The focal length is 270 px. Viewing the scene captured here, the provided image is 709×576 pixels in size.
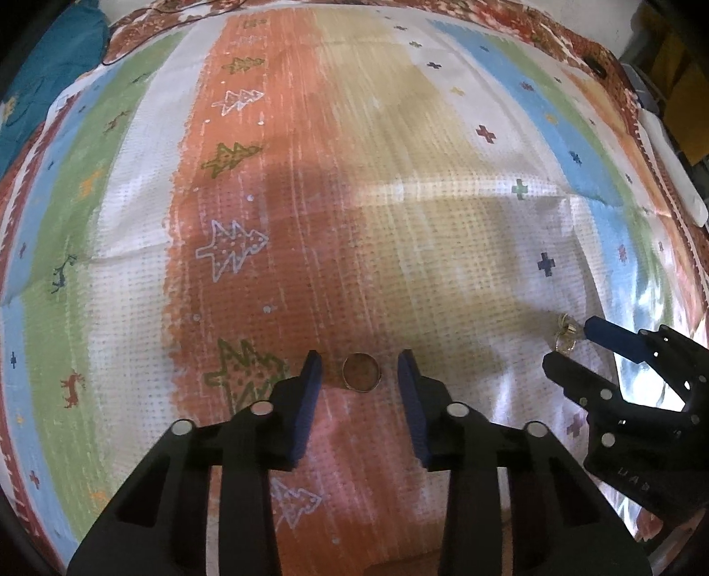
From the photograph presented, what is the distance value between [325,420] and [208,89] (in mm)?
269

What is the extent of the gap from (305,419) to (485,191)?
0.551ft

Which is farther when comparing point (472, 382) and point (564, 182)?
point (564, 182)

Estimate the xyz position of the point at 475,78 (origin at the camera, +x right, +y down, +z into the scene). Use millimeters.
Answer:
(125, -231, 206)

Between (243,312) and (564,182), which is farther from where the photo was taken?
(564,182)

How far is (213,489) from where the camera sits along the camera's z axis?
96 millimetres

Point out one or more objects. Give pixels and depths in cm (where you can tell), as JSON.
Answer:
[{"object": "small round metal ring", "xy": [361, 372]}, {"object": "striped woven cloth", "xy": [443, 222], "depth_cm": 15.1}]

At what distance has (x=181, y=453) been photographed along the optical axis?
0.176 ft

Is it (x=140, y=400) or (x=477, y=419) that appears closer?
(x=477, y=419)

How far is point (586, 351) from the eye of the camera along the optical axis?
140 millimetres

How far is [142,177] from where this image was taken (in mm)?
133

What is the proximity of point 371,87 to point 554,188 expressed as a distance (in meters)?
0.172

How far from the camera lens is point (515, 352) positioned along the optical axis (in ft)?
0.447

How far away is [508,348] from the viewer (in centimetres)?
13.6

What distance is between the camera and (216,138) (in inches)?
5.86

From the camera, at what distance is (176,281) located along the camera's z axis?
122 millimetres

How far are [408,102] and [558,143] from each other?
0.569 ft

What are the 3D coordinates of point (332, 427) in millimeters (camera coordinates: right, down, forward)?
(-13, 64, 118)
